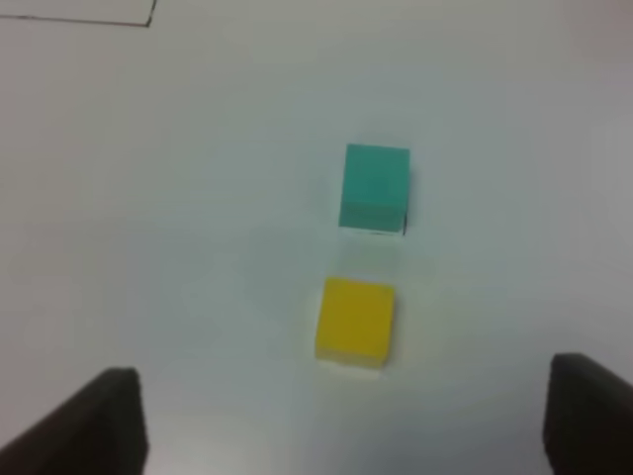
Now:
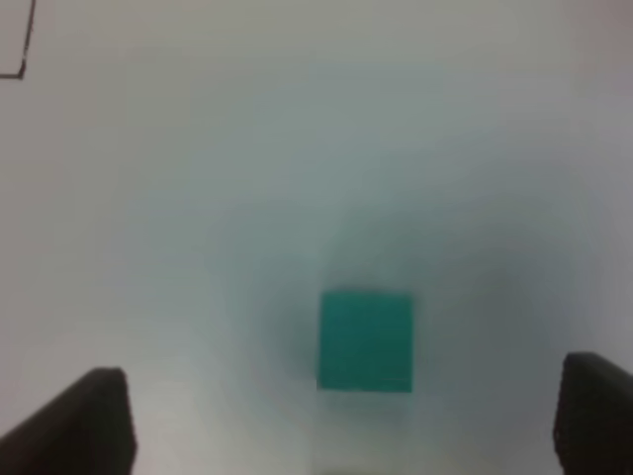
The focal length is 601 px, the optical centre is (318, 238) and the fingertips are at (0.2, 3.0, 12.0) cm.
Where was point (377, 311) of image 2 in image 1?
[384, 157]
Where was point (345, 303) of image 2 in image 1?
[363, 151]
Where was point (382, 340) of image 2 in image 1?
[387, 177]
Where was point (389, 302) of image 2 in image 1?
[393, 153]
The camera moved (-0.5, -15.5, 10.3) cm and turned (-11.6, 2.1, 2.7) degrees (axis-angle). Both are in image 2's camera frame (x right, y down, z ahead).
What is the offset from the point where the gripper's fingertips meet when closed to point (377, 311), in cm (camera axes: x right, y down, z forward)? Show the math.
Same point in image 1: (384, 157)
Lens distortion: small
With the camera's turn undone = (384, 157) rotated by (11.6, -2.1, -2.7) degrees = (357, 26)
Shift in y = 26 − 311 = -285 px
Pixels from centre = 26 − 238 = -212 px
Depth = (focal length × move down − pixels from centre × move ahead) ÷ shift = (601 × (-15.5) − (-212) × 10.3) ÷ (-285) = (-9315.5 − (-2183.6)) ÷ (-285) = -7131.9 ÷ (-285) = 25.0 cm
Right of the camera = (x − centre x) × depth ÷ focal length = (377 − 318) × 25.0 ÷ 601 = 2.5 cm
Down from the camera = (y − centre y) × depth ÷ focal length = (311 − 238) × 25.0 ÷ 601 = 3.0 cm
Offset = (right, down, depth) − fingertips = (2.5, 3.0, 25.0) − (0.2, 3.0, 12.0) = (2.3, 0.0, 13.0) cm
If I closed now, would that point be between the fingertips? no
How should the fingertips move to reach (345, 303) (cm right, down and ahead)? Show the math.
Same point in image 1: (363, 151)
Lens distortion: small
With the camera's turn undone = (363, 151) rotated by (11.6, -2.1, -2.7) degrees = (335, 20)
Shift in y = 20 − 303 = -283 px
Pixels from centre = 20 − 238 = -218 px
Depth = (focal length × move down − pixels from centre × move ahead) ÷ shift = (601 × (-15.5) − (-218) × 10.3) ÷ (-283) = (-9315.5 − (-2245.4)) ÷ (-283) = -7070.1 ÷ (-283) = 25.0 cm
Right of the camera = (x − centre x) × depth ÷ focal length = (345 − 318) × 25.0 ÷ 601 = 1.1 cm
Down from the camera = (y − centre y) × depth ÷ focal length = (303 − 238) × 25.0 ÷ 601 = 2.7 cm
Offset = (right, down, depth) − fingertips = (1.1, 2.7, 25.0) − (0.2, 3.0, 12.0) = (0.9, -0.3, 13.0) cm
If I closed now, would that point be between the fingertips? no
